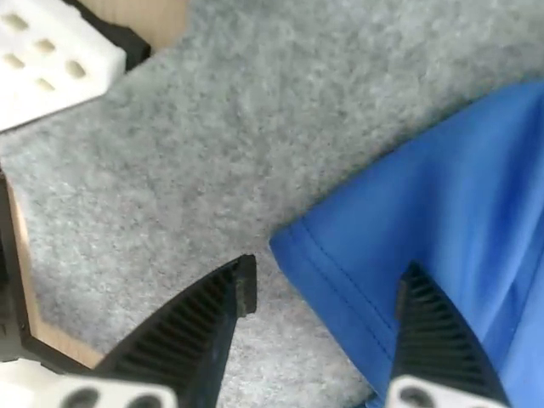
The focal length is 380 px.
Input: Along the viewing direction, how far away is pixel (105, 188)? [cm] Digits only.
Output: 13
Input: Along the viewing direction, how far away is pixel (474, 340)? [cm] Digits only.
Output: 9
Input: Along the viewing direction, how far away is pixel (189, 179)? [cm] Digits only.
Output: 13
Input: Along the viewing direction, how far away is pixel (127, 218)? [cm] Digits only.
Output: 14
